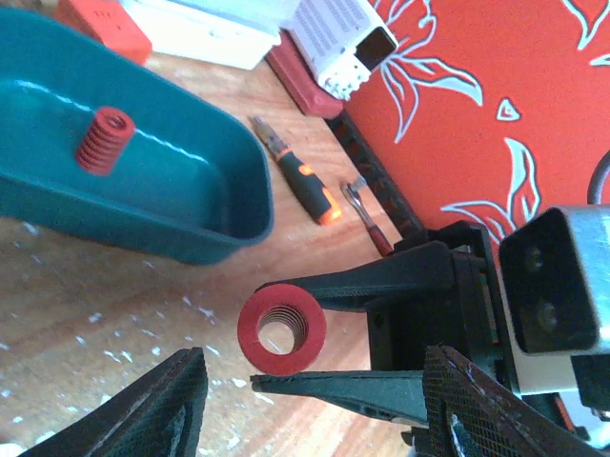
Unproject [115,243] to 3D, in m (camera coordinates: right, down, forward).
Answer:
(-0.154, 0.008, 0.291)

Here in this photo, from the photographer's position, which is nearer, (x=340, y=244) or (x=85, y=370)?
(x=85, y=370)

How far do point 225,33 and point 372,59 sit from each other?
27.8 centimetres

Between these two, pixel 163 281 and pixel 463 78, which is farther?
pixel 463 78

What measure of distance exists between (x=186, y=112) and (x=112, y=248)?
15.6 centimetres

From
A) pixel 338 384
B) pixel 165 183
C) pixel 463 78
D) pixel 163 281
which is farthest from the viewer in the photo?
pixel 463 78

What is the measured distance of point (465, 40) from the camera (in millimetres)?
646

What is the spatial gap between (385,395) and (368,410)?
3.3 cm

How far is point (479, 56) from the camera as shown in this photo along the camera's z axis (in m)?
0.639

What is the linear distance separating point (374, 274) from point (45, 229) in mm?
250

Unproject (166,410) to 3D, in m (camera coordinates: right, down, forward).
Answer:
(-0.028, 0.034, 0.071)

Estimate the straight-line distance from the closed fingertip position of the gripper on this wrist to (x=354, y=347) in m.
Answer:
0.357

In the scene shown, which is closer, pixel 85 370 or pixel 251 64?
pixel 85 370

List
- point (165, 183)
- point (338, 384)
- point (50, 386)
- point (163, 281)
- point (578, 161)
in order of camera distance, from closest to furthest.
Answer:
point (338, 384) → point (50, 386) → point (163, 281) → point (165, 183) → point (578, 161)

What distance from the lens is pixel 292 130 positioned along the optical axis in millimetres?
611

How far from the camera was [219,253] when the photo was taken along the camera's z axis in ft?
1.047

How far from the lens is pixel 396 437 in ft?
1.327

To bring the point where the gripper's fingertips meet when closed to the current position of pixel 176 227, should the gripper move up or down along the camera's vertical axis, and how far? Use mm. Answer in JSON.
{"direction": "up", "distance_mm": 38}

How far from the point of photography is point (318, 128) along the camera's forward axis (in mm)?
691

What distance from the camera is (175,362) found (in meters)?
0.080

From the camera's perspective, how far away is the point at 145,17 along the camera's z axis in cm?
40.9

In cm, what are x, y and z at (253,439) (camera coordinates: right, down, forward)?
(-4.6, 16.4, 29.3)

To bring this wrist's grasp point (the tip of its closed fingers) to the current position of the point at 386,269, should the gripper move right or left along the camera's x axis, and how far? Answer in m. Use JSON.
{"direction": "right", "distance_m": 0.030}

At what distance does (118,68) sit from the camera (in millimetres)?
324

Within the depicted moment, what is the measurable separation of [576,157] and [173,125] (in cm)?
60.8

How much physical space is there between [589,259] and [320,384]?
0.092m

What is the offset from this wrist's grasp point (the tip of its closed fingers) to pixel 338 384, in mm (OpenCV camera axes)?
(9, 21, 37)
